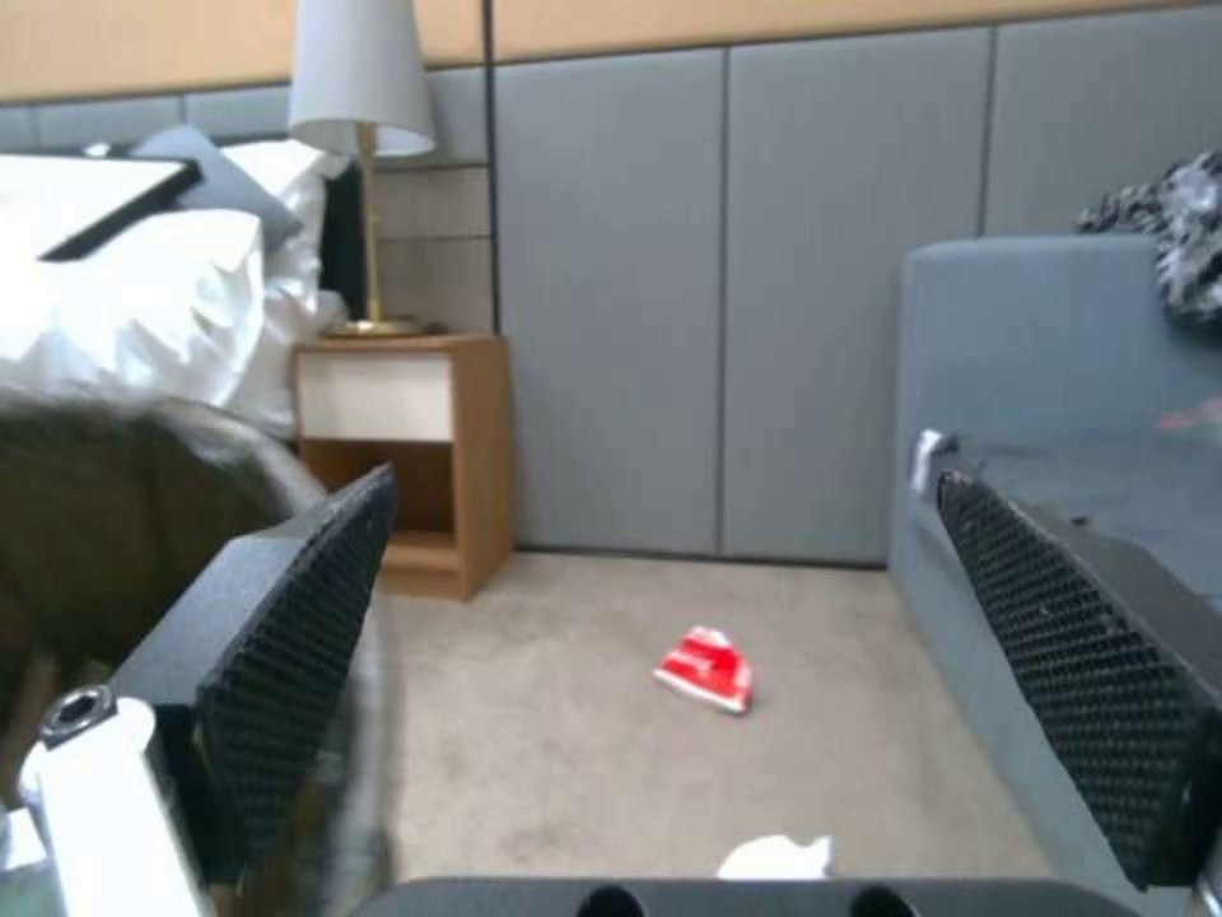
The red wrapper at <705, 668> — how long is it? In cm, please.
Around 14.6 cm long.
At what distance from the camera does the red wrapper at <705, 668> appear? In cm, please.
Estimated at 103.3 cm.
